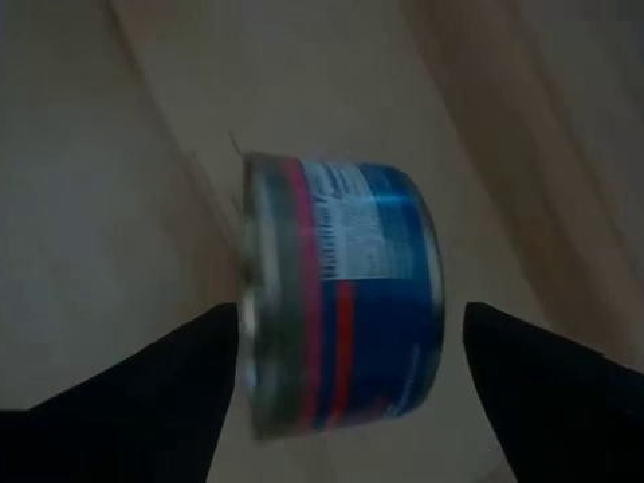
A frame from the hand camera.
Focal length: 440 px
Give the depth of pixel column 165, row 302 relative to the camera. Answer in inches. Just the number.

6.6

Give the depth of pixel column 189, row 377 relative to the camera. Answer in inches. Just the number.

2.8

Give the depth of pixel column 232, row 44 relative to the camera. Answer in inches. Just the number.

7.1

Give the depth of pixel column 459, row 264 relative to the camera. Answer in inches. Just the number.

7.4

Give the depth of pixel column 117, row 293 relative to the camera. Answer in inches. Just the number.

6.5

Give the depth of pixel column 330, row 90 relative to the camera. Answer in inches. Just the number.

7.3

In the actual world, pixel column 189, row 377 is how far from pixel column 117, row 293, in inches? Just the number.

4.3

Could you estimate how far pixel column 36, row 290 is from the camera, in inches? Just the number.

6.4

